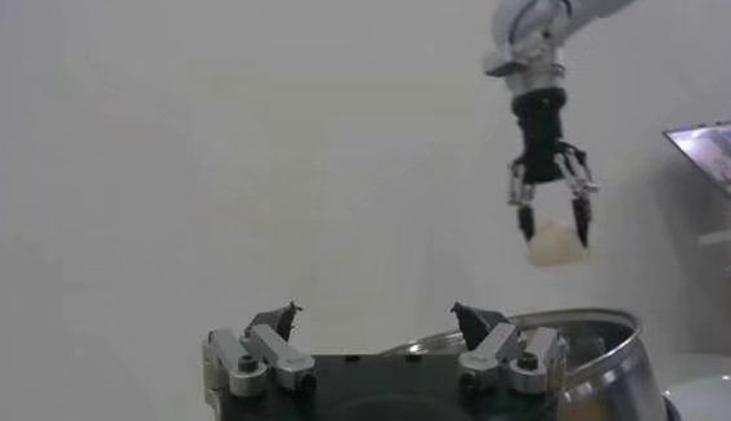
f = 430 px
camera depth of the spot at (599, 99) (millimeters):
1023
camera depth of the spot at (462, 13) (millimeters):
903
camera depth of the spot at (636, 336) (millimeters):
298
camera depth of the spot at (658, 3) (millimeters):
1158
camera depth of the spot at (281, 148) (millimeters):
721
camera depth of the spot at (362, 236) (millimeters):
745
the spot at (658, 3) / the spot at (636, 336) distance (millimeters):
1222
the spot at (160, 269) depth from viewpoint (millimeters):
624
